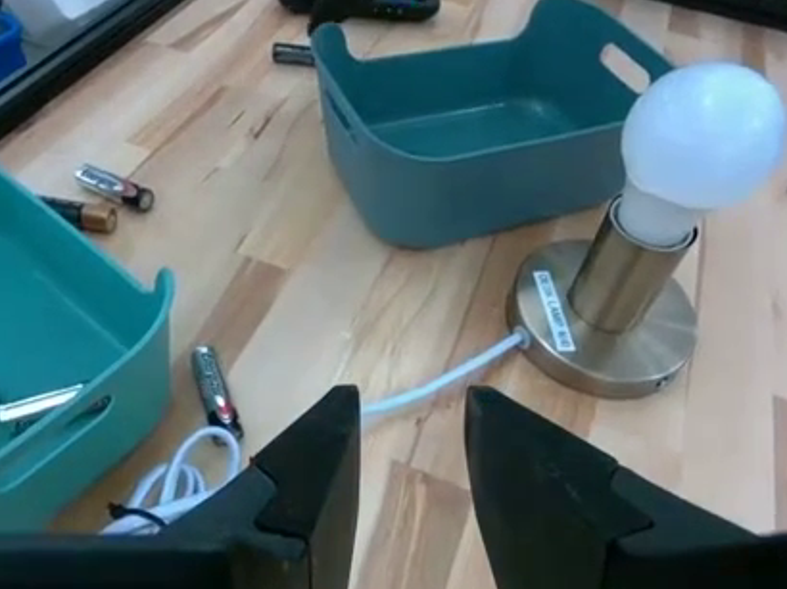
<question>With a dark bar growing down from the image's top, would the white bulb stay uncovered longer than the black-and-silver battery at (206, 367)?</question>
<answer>no</answer>
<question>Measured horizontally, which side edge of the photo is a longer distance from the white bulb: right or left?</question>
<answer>left</answer>
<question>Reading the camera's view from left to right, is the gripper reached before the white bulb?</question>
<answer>yes</answer>
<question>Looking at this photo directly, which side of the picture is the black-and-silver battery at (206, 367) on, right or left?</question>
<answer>left</answer>
